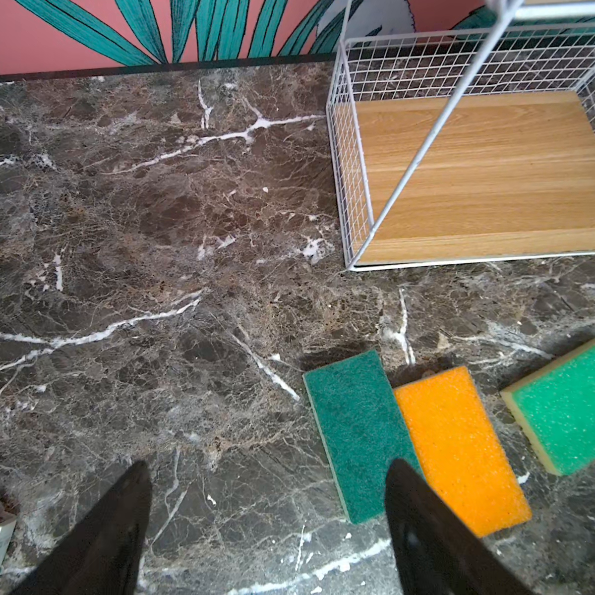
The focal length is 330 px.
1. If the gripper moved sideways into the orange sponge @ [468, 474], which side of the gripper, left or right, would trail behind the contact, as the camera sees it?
left
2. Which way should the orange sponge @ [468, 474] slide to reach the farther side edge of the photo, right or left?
left
